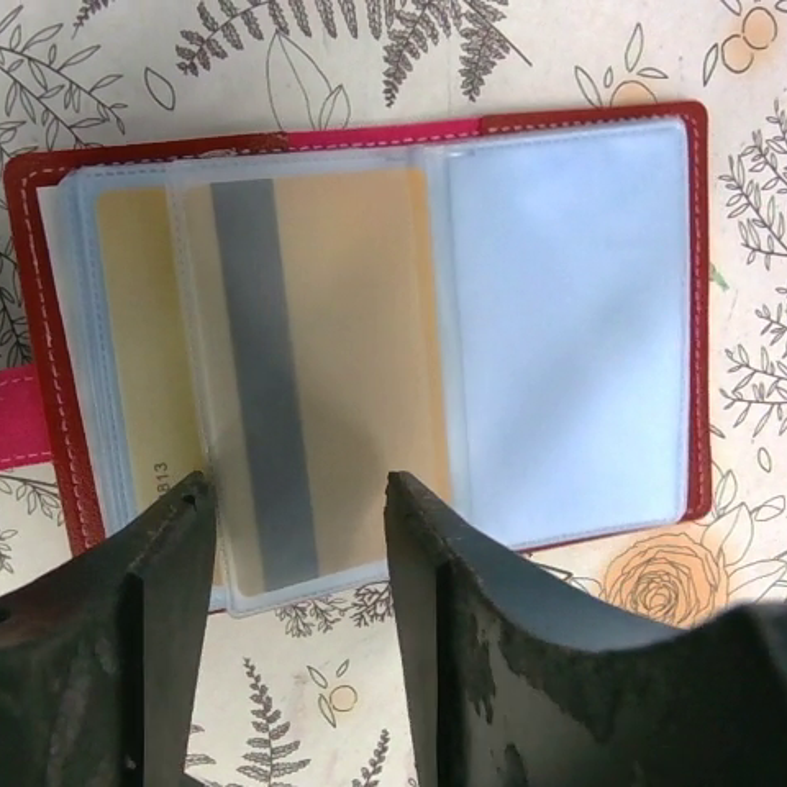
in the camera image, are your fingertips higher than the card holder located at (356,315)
no

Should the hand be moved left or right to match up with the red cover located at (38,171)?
left

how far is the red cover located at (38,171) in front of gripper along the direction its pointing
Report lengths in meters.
0.047m

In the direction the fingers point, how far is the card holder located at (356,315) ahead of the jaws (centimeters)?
2.8cm

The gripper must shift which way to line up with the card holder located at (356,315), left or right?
right

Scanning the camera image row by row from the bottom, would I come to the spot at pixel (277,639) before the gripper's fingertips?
yes

